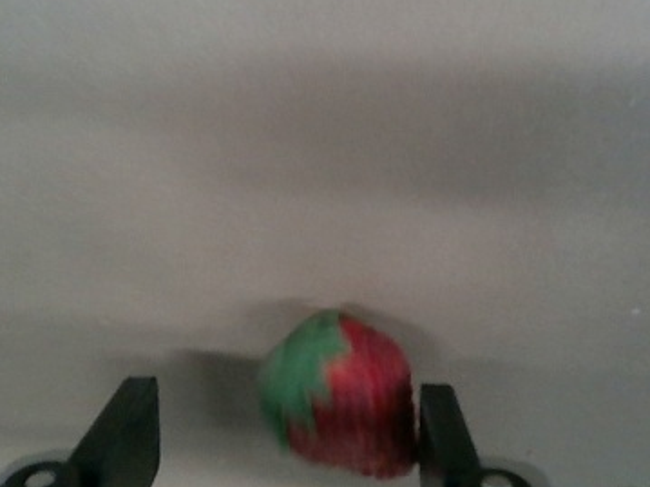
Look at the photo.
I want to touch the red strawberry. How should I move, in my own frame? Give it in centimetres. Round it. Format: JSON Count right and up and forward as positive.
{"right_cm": 1, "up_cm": 2, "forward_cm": -2}
